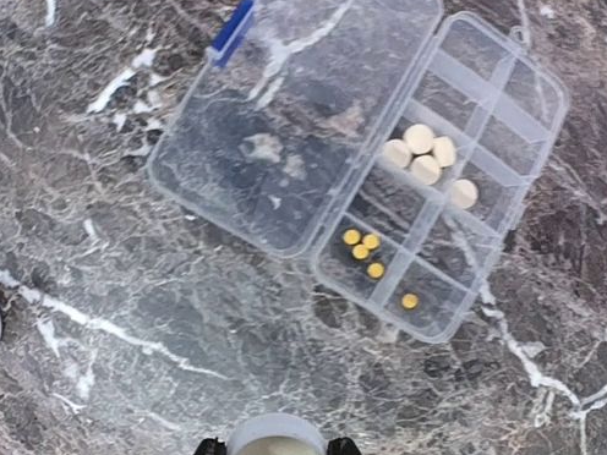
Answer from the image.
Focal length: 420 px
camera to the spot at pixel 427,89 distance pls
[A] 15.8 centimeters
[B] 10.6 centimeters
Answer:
[A]
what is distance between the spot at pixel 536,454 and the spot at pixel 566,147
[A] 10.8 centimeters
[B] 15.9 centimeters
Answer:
[B]
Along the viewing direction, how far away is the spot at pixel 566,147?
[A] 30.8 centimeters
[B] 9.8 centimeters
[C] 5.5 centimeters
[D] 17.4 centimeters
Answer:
[D]
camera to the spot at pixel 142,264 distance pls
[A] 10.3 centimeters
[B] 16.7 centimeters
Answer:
[B]
